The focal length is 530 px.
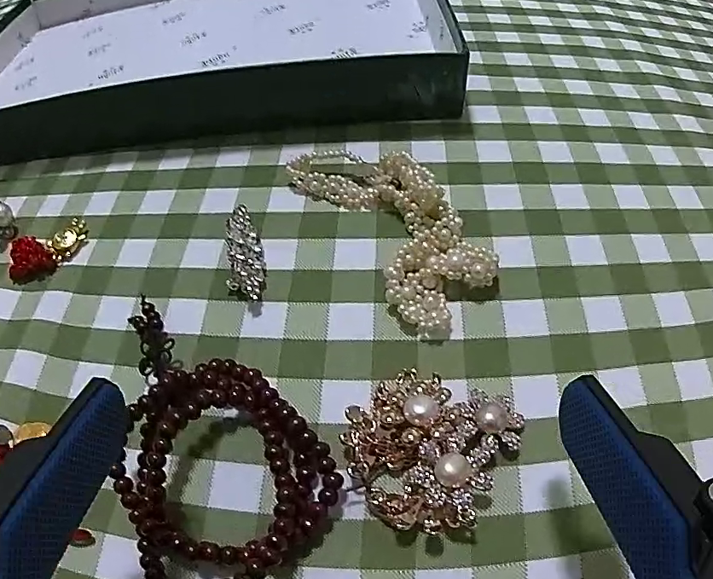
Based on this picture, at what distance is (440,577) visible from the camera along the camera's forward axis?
120mm

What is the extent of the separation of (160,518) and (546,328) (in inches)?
5.13

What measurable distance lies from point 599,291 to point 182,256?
0.154 metres

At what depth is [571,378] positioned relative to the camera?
15.3cm

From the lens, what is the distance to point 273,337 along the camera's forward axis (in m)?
0.170

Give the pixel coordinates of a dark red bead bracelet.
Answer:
(229,493)

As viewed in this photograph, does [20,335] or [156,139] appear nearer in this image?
[20,335]

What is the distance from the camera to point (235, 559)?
4.71 inches

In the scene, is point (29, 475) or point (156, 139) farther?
point (156, 139)

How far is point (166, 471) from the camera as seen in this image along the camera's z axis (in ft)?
0.467

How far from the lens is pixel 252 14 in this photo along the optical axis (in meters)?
0.320

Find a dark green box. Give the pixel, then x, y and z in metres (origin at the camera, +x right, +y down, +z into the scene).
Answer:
[191,113], at (-0.076, -0.079, 0.223)

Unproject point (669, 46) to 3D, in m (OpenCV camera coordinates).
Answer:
(0.215, -0.159, 0.283)

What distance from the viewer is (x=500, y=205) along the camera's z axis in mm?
200

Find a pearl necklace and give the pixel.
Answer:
(417, 233)

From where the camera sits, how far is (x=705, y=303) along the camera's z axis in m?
0.164

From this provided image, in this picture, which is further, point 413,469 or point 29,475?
point 413,469

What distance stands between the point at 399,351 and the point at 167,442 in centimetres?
7.5

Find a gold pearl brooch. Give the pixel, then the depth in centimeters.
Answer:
(434, 459), 13.3 centimeters

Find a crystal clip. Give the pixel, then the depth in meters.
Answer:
(248,250), 0.183 meters

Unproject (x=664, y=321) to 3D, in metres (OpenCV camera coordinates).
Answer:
(0.108, 0.013, 0.162)

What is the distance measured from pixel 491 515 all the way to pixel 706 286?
0.396ft
